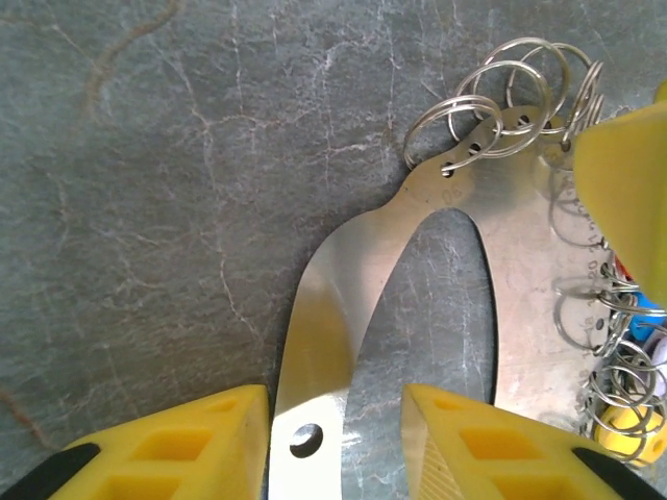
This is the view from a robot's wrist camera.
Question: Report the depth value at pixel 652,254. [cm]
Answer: The camera is 6.9 cm from pixel 652,254.

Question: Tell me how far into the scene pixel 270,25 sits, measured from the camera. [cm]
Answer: Depth: 8.3 cm.

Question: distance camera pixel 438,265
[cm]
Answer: Roughly 11.0 cm.

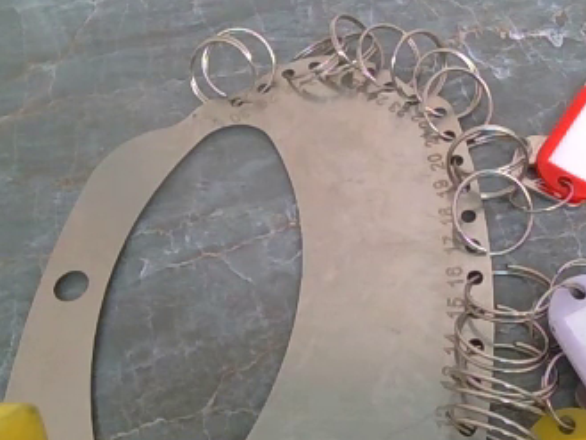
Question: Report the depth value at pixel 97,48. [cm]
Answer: The camera is 25.8 cm from pixel 97,48.

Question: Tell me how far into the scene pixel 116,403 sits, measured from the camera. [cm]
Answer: Depth: 17.9 cm.

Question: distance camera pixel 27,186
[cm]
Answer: Roughly 22.5 cm.

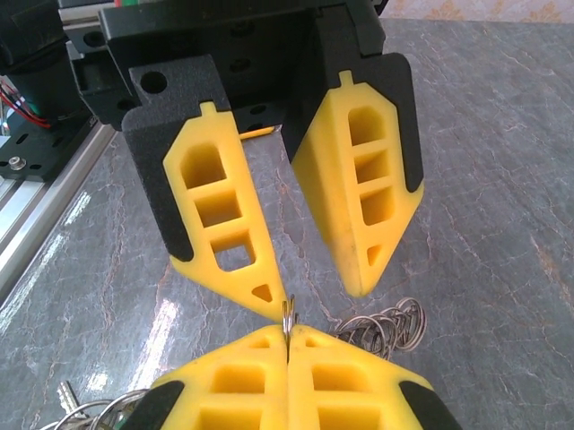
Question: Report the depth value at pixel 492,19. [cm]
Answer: The camera is 48.8 cm from pixel 492,19.

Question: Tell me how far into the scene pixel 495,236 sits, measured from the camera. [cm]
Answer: Depth: 27.3 cm.

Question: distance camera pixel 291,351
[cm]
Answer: Roughly 7.5 cm.

